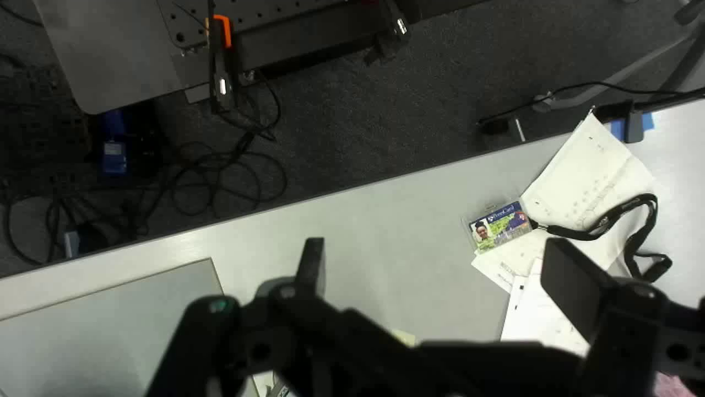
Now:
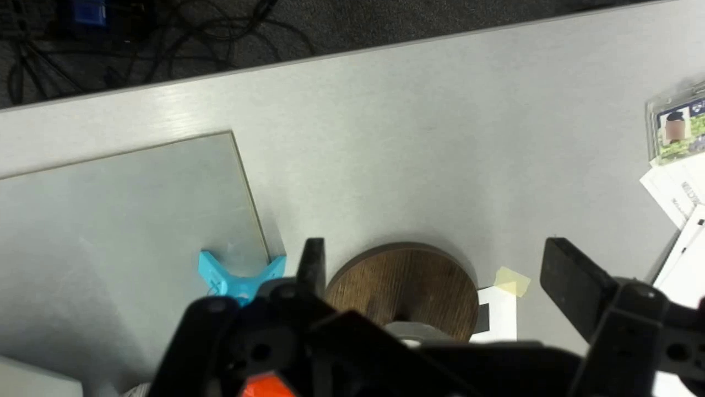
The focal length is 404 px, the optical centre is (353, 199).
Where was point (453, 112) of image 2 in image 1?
[342, 235]
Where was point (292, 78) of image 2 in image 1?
[244, 226]
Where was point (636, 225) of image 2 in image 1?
[479, 293]
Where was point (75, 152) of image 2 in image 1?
[120, 279]
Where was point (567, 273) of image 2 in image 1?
on the gripper
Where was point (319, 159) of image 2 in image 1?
[264, 270]
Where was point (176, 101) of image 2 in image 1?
[178, 245]
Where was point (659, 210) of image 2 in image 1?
[491, 281]
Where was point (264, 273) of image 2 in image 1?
hidden
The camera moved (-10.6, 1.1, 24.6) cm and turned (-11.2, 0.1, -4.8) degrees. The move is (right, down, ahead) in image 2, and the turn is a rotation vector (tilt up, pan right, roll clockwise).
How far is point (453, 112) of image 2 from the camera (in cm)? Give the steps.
Match in image 1: (342, 235)
Lens distortion: small
With the camera's turn undone = (342, 235) rotated by (11.2, -0.1, 4.8) degrees = (342, 155)
Disparity in x = 342 − 453 = -111 px
Pixels from centre = 342 − 353 = -11 px
Depth = (focal length × move right − pixels from centre × move ahead) / disparity = (404 × (-10.6) − (-11) × 24.6) / (-111) = (-4282.4 − (-270.6)) / (-111) = -4011.8 / (-111) = 36.1 cm
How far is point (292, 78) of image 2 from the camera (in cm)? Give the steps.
Match in image 1: (244, 226)
Lens distortion: small
With the camera's turn undone = (244, 226) rotated by (11.2, -0.1, 4.8) degrees = (244, 137)
Disparity in y = 137 − 78 = 59 px
Pixels from centre = 137 − 199 = -62 px
Depth = (focal length × move down − pixels from centre × move ahead) / disparity = (404 × 1.1 − (-62) × 24.6) / 59 = (444.4 − (-1525.2)) / 59 = 1969.6 / 59 = 33.4 cm
